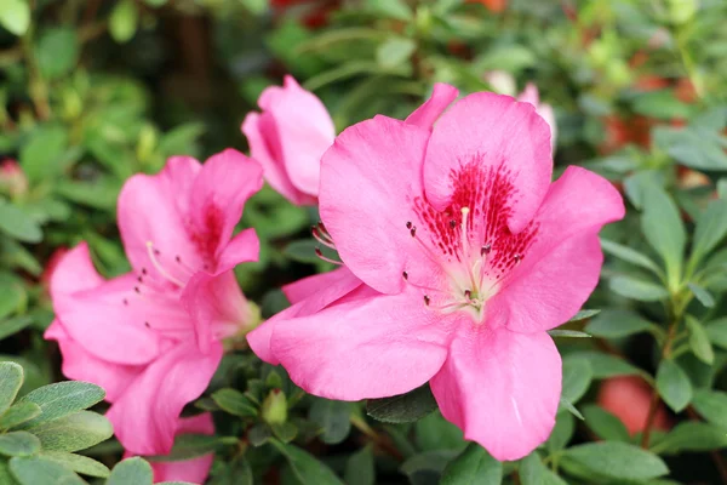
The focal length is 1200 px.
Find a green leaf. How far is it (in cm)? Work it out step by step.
Pixel: (616, 461)
Edges: (564, 452), (668, 469)
Size in pixels = √((668 - 564)² + (469 - 452)²) = 105 px
Real size ≈ 2.3 cm
Distance from the camera = focal length · real size / size in pixels = 1200 · 2.3 / 105 = 26.3 cm
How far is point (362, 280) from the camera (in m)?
0.237
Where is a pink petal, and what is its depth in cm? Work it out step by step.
Pixel: (362, 347)
Edges: (275, 355), (447, 337)
Size in pixels = √((447 - 275)² + (355 - 337)²) = 173 px
Real size ≈ 3.3 cm
Distance from the camera = focal length · real size / size in pixels = 1200 · 3.3 / 173 = 22.9 cm
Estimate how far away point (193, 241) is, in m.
0.274
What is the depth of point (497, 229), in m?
0.252
